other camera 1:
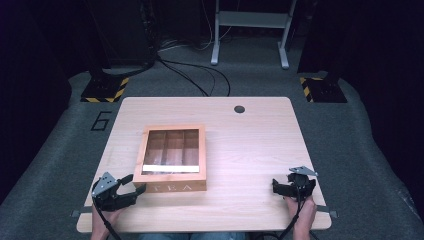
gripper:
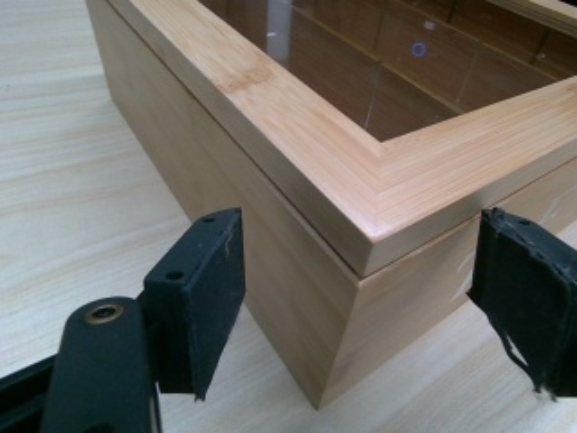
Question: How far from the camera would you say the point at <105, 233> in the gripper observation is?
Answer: About 184 mm

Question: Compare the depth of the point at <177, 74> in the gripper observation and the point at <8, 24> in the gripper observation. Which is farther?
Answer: The point at <8, 24> in the gripper observation

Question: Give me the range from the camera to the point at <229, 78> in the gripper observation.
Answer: About 101 mm

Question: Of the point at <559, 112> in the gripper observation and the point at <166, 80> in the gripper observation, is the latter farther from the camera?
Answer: Yep

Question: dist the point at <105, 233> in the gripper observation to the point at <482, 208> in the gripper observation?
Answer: About 160 mm

